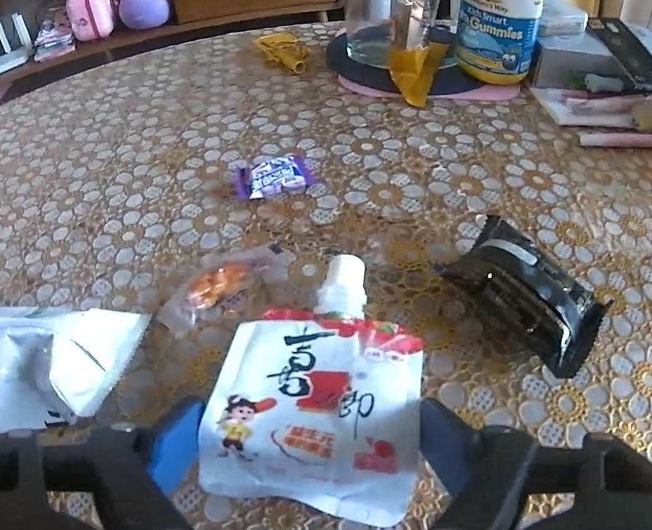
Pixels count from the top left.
Along the viewing direction, how far away is the purple candy near <272, 175> in m? Leave out the unit. 0.259
What is the depth value of the white spouted pouch near <318, 397> in m? Leave out the unit. 0.135
how far away is the black packet near <521, 302> from the white spouted pouch near <318, 397>
(Unit: m) Leave out the unit. 0.100
Tell which is farther away: the point at <7, 213> or the silver-white opened bag near <13, 372>. point at <7, 213>
Depth comparison between the black packet near <521, 302> and the point at <26, 203>: which is farther? point at <26, 203>
what depth is the point at <442, 294> at
(Unit: m) Leave out the unit. 0.215
